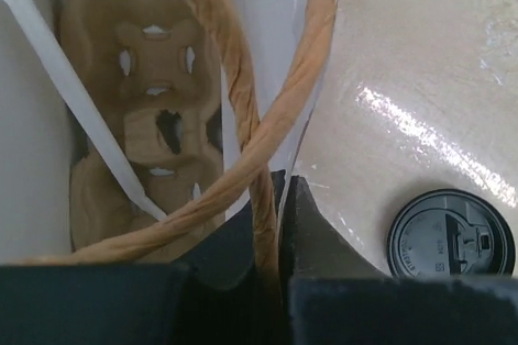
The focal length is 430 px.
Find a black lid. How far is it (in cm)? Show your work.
Location: (448, 233)
Edges: (389, 235), (509, 229)
Apparent span = √((509 − 389)² + (235 − 229)²) = 120 px
Real span ≈ 9.0 cm
Distance = focal length × real span / apparent span = 430 × 9.0 / 120 = 32.2 cm
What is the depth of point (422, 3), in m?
0.34
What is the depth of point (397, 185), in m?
0.34
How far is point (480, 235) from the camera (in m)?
0.33
